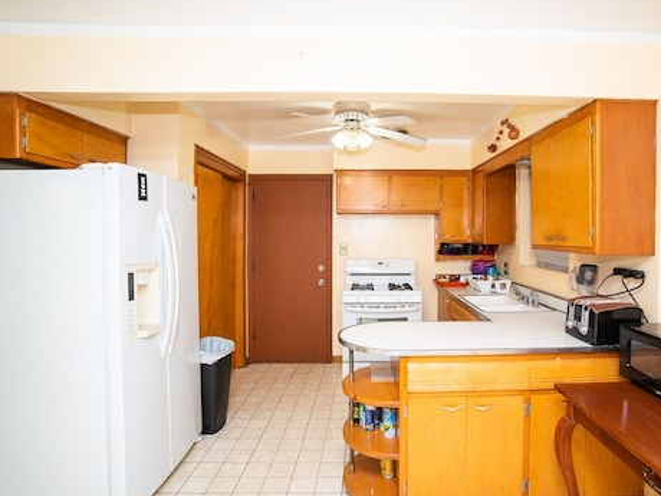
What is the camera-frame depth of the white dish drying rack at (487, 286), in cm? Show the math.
Edge pixels: (469, 285), (511, 285)
Physical size across the line of sight ~ 37.6 cm
Size in pixels = 511 - 469 = 42 px
Focal length ~ 450 px
Depth = focal length * physical size / size in pixels = 450 * 37.6 / 42 = 402.9 cm
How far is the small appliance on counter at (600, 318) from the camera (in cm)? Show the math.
Edge pixels: (566, 312), (643, 323)
Physical size across the line of sight ~ 36.9 cm
Size in pixels = sqrt((643 - 566)**2 + (323 - 312)**2) = 78 px
Depth = focal length * physical size / size in pixels = 450 * 36.9 / 78 = 212.9 cm
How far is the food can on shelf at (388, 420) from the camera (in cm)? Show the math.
Edge pixels: (388, 407), (388, 438)
Physical size across the line of sight ~ 16.0 cm
Size in pixels = 438 - 407 = 31 px
Depth = focal length * physical size / size in pixels = 450 * 16.0 / 31 = 232.3 cm
